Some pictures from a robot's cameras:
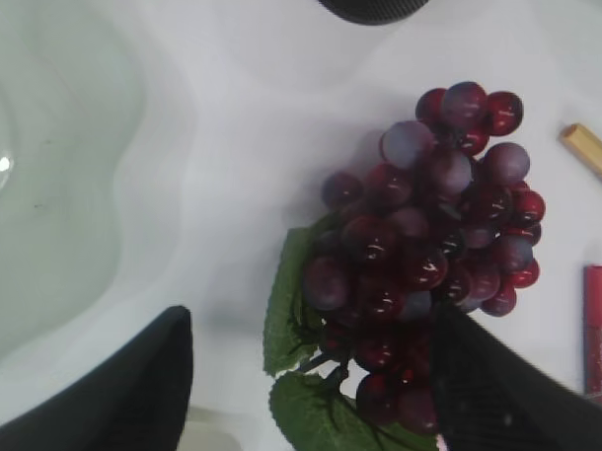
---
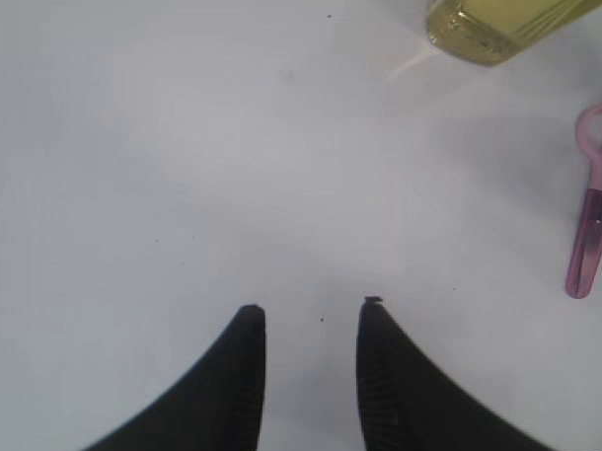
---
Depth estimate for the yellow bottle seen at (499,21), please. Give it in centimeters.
I'd say 25.5 cm.
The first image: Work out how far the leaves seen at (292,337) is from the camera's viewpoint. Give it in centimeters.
I'd say 18.4 cm.
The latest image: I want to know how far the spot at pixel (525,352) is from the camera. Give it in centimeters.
31.2 cm from the camera.
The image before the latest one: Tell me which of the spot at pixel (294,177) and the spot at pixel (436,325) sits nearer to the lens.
The spot at pixel (436,325) is closer.
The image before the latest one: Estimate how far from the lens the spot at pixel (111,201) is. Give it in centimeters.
About 22.9 cm.
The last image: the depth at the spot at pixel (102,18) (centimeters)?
Somewhere near 29.3 cm.
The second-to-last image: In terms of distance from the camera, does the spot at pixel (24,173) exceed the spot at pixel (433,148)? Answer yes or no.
Yes.
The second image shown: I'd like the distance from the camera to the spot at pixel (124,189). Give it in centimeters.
29.9 cm, roughly.
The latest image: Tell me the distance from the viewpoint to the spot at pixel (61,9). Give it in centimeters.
It's roughly 29.2 cm from the lens.
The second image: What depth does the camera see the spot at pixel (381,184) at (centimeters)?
30.3 cm, roughly.
